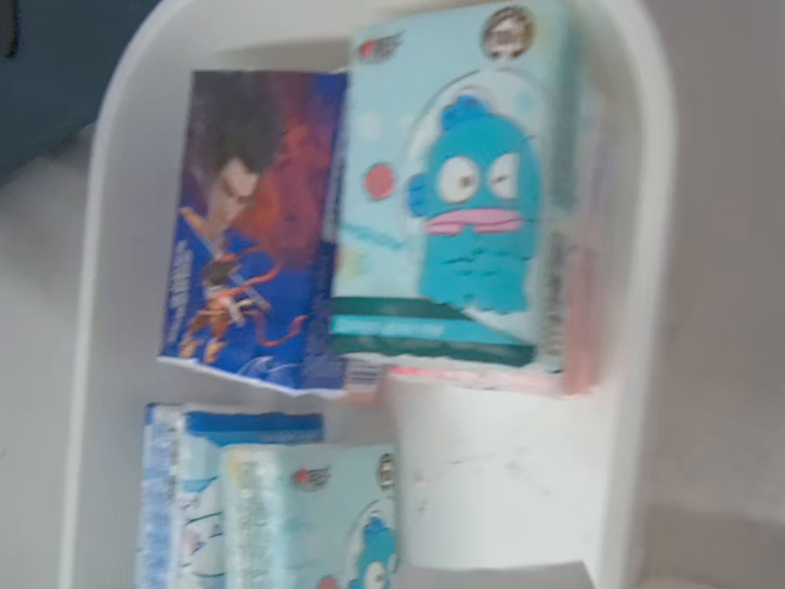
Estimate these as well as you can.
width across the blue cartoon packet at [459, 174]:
5.3 cm
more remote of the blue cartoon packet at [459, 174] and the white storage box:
the white storage box
